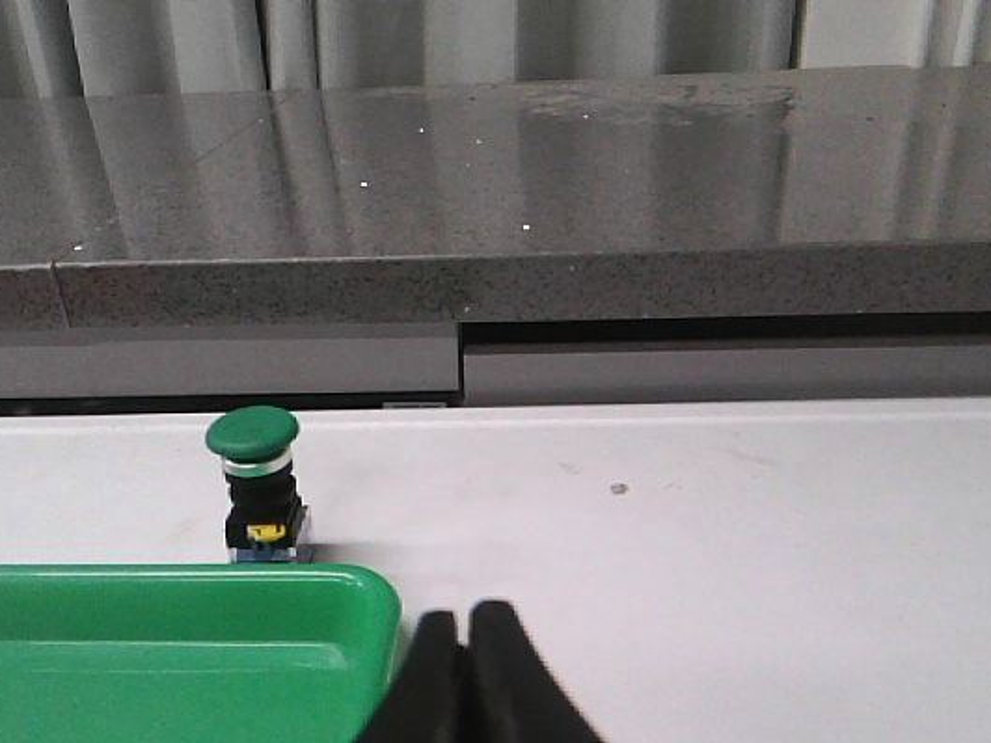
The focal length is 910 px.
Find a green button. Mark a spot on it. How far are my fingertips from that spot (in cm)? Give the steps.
Where the fingertips would meet: at (481, 677), depth ≈ 11.7 cm
Green button: at (250, 432), depth ≈ 37.7 cm
Forward = object depth - fingertip depth = 37.7 - 11.7 = 26.0 cm
Right of the fingertips ≈ -8.8 cm
Down from the fingertips ≈ -2.9 cm
Straight-line distance = √(forward² + right² + down²) = √(26.0² + (-8.8)² + (-2.9)²) = 27.6 cm
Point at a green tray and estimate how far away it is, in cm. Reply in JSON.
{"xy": [88, 730], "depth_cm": 33.9}
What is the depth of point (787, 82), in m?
0.927
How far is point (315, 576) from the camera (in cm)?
37.2
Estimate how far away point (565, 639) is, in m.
0.372
